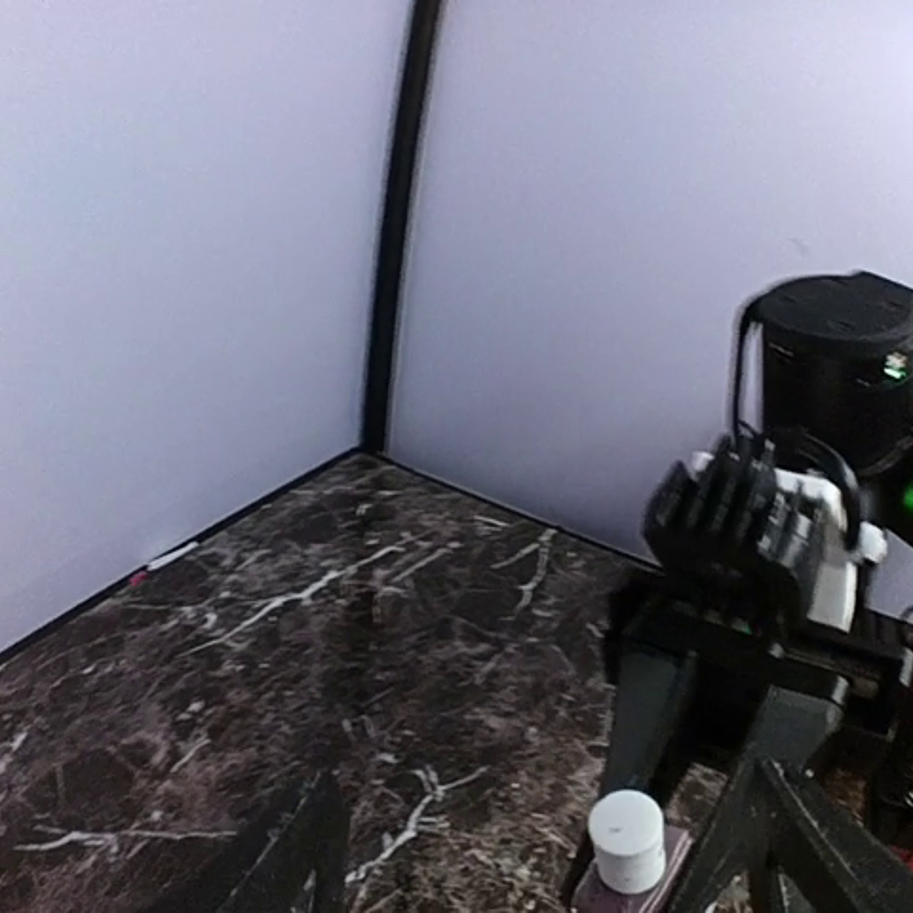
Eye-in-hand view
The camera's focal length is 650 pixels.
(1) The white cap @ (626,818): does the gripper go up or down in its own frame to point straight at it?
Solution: down
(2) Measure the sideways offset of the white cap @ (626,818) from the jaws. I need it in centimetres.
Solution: 1.7 cm to the right
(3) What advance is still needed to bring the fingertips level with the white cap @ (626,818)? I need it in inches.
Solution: 0.8 in
